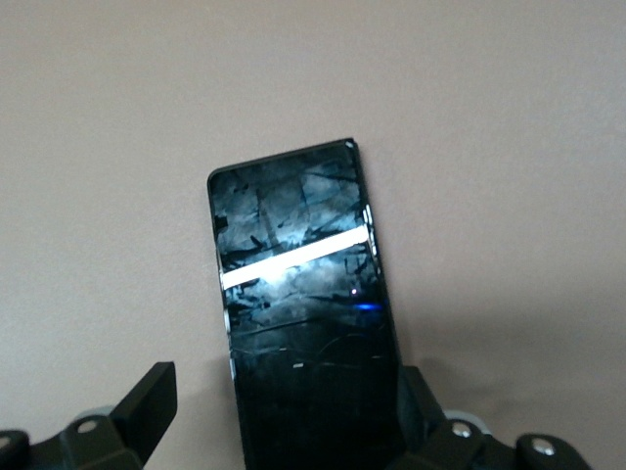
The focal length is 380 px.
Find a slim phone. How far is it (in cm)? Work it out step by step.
Position in the image: (316, 357)
Opposite edges: (226, 325), (387, 300)
Size in the image = √((387 − 226)² + (325 − 300)²) = 163 px
Real size ≈ 7.2 cm
Depth = focal length × real size ÷ size in the image = 380 × 7.2 ÷ 163 = 16.8 cm
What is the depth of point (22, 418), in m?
0.186
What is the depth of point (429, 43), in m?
0.180
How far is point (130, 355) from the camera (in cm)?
18.2
